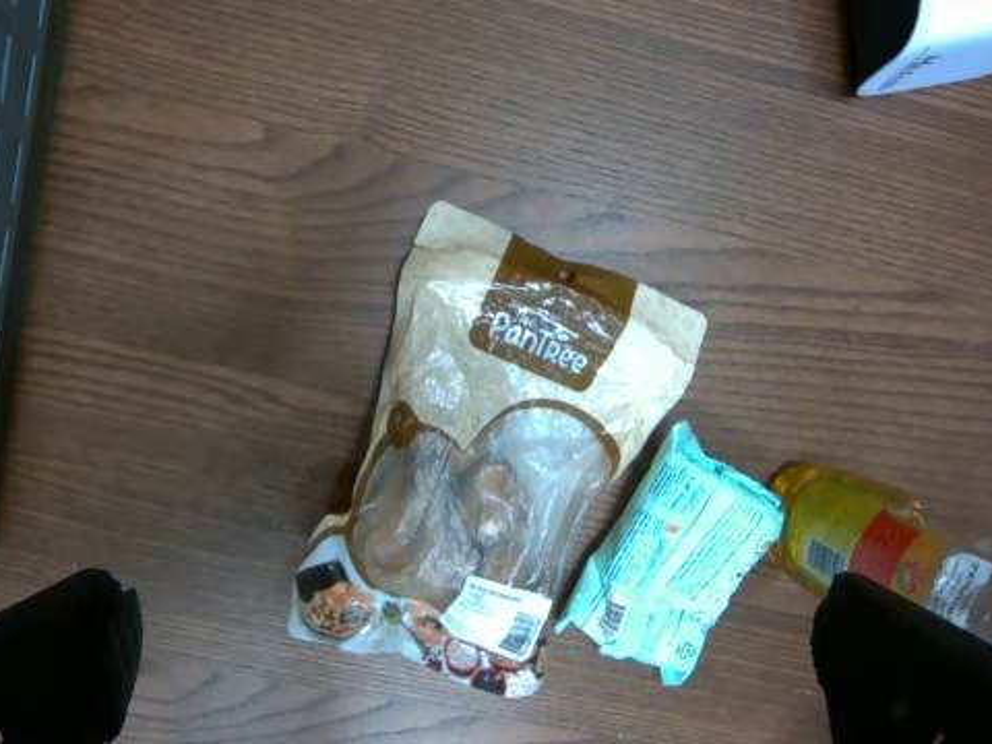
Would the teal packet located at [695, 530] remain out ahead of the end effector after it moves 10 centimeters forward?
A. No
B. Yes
B.

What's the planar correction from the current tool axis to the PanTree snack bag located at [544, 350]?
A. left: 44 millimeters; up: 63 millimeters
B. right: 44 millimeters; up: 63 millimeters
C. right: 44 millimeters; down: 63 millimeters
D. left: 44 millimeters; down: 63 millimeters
C.

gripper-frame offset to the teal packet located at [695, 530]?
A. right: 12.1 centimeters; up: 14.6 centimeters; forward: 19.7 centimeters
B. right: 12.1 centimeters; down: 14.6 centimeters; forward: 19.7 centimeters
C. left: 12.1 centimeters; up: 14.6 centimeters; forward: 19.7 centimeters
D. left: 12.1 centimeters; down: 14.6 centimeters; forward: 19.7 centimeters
B.

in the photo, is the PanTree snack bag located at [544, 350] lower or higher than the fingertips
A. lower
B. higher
B.

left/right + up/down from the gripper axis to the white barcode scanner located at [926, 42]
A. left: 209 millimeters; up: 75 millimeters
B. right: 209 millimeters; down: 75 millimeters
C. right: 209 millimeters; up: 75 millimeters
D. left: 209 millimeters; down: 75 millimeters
C.

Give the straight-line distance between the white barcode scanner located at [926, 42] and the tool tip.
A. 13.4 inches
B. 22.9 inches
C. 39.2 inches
A.

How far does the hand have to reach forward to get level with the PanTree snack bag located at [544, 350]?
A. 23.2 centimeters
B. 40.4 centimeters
A.

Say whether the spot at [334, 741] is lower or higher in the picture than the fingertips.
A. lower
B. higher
A.

